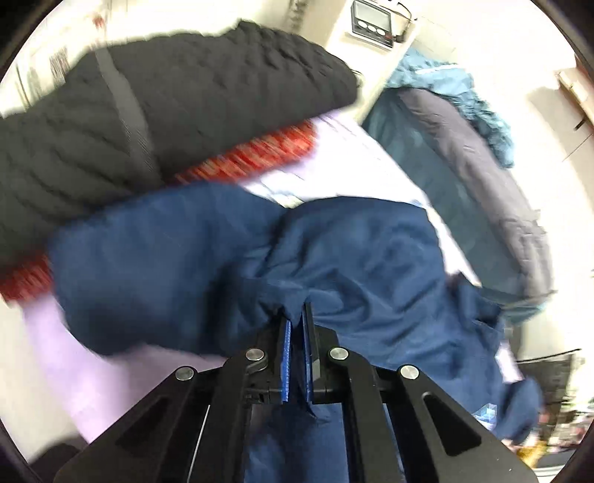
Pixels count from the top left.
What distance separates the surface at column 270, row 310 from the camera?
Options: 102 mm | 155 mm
102 mm
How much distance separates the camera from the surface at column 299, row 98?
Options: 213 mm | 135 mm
213 mm
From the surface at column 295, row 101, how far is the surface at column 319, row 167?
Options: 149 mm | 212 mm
149 mm
